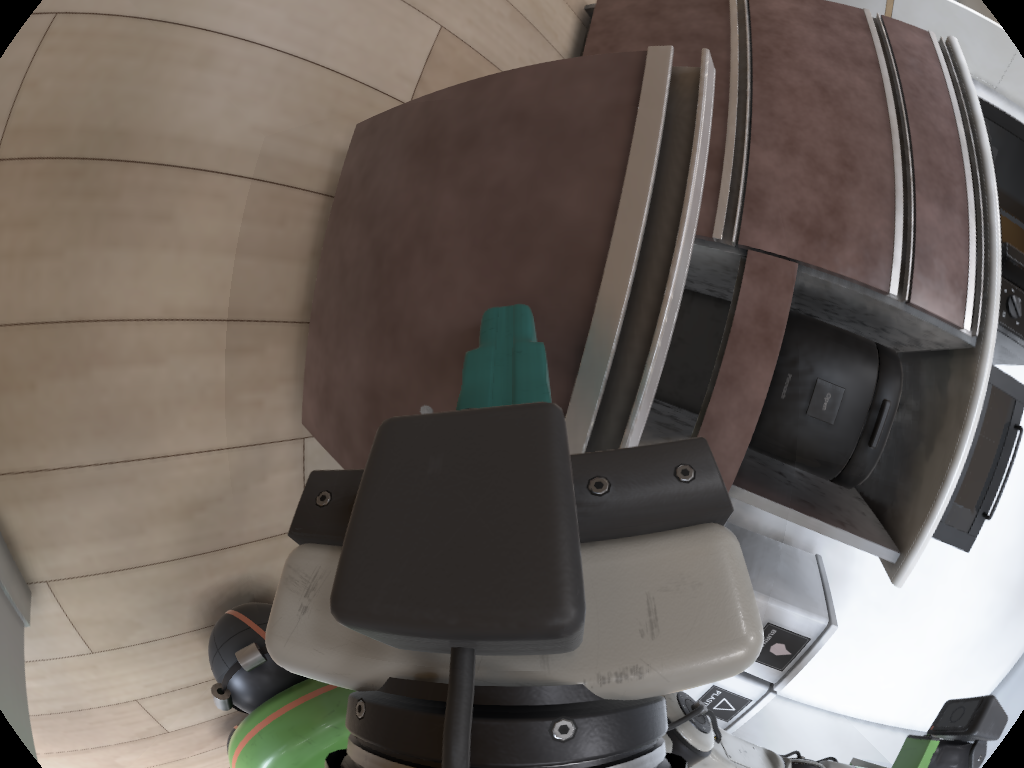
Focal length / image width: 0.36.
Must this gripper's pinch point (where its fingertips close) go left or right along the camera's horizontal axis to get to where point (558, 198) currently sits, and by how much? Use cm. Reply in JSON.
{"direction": "right", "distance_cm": 2.4}

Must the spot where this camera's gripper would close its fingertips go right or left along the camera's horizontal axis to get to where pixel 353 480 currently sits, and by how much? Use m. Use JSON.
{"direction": "left", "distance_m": 0.036}

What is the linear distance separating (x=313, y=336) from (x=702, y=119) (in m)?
0.370

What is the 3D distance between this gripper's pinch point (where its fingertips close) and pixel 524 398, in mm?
60

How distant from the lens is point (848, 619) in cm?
60.0

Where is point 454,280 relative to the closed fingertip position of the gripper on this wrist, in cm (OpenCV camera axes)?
(-3.4, -4.0, 5.6)

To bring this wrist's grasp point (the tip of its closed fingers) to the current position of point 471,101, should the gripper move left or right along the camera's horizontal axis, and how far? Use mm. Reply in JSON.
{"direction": "left", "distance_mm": 28}

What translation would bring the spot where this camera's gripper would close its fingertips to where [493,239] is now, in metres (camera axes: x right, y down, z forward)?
(-0.010, -0.059, 0.037)

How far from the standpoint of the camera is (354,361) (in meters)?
0.286

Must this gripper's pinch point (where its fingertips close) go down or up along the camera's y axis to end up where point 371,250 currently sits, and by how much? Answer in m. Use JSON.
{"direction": "up", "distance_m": 0.086}

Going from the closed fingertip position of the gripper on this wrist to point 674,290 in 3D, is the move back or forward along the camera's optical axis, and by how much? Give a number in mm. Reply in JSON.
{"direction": "back", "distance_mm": 18}

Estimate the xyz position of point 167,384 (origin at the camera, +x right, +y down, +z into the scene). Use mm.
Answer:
(-355, 1, 258)

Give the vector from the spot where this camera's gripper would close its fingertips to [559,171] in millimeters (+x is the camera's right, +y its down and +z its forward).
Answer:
(25, -88, 9)

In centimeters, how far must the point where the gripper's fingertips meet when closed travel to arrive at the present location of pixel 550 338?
2.7

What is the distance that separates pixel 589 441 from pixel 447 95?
26.4cm

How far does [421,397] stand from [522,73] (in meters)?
0.225

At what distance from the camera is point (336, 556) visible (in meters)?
0.062

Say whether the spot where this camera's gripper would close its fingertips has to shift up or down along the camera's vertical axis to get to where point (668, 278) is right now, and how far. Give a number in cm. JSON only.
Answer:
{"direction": "up", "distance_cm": 2.2}

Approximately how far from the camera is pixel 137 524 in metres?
0.240

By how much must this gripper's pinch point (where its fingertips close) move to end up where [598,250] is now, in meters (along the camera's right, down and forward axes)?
(0.040, -0.040, 0.001)
